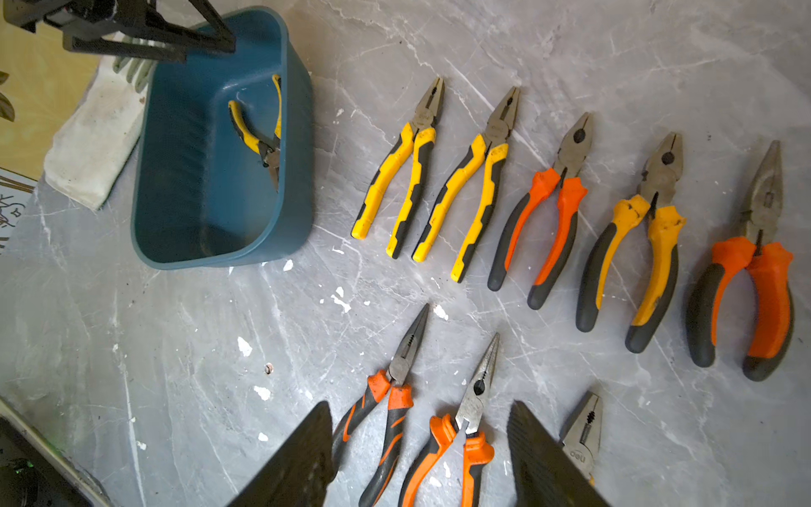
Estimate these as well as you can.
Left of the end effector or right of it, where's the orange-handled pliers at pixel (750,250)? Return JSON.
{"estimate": "right"}

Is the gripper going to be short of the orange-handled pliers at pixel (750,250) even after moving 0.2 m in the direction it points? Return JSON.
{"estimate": false}

